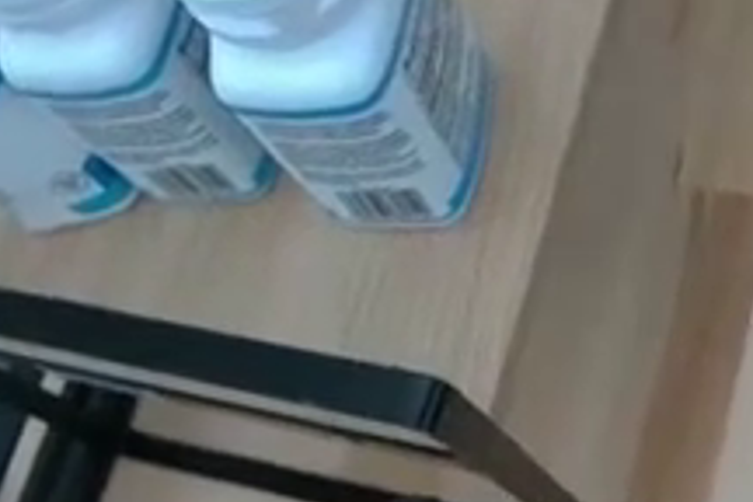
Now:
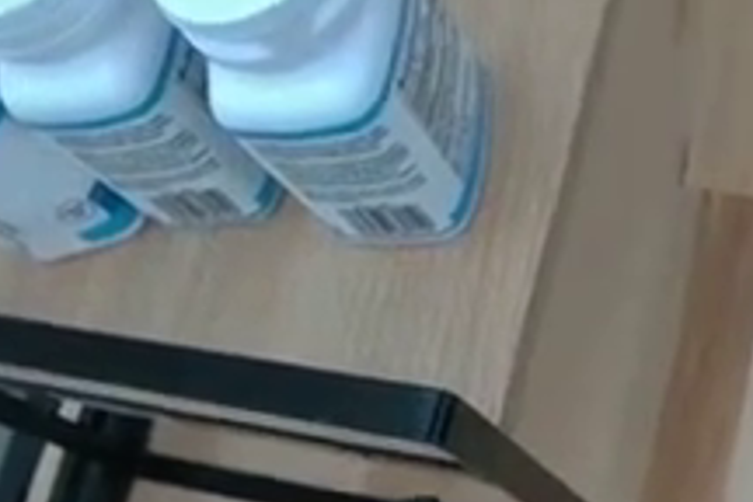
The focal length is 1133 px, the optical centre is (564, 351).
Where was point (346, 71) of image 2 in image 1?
[350, 52]
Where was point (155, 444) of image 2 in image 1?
[139, 421]
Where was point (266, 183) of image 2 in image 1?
[264, 161]
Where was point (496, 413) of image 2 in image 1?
[487, 402]
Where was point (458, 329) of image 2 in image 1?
[452, 316]
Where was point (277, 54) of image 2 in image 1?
[281, 31]
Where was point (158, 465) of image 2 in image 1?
[141, 443]
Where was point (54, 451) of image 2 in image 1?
[36, 425]
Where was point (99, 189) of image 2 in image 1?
[93, 162]
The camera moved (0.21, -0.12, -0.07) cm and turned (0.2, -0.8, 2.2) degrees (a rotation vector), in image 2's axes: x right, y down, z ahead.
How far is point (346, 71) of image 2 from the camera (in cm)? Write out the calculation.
Match in image 1: (350, 52)
Lens distortion: small
With the camera's turn undone = (350, 52) rotated by (-0.2, 0.8, -2.2) degrees = (355, 65)
Disparity in x = 355 − 346 = 9 px, too small to triangulate
Depth by eye ≈ 21.1 cm
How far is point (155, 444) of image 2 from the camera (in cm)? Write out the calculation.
Match in image 1: (139, 421)
Lens distortion: small
With the camera's turn undone = (139, 421) rotated by (-0.2, 0.8, -2.2) degrees = (160, 440)
Disparity in x = 160 − 155 = 5 px, too small to triangulate
Depth by eye ≈ 44.3 cm
